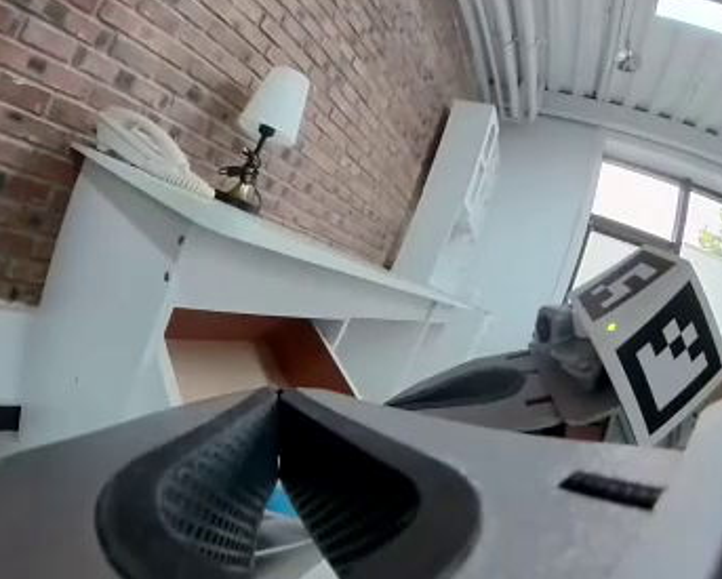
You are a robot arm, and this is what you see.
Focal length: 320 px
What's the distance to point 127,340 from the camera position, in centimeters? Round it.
24

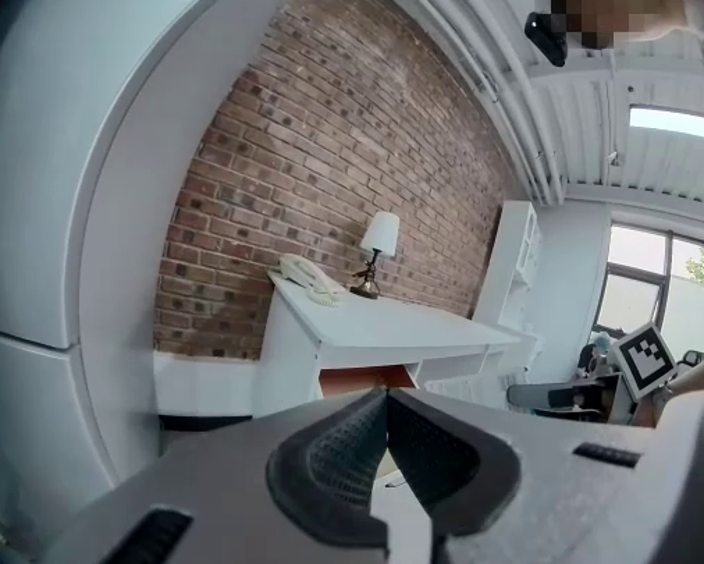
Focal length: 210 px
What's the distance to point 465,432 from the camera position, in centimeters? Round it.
6

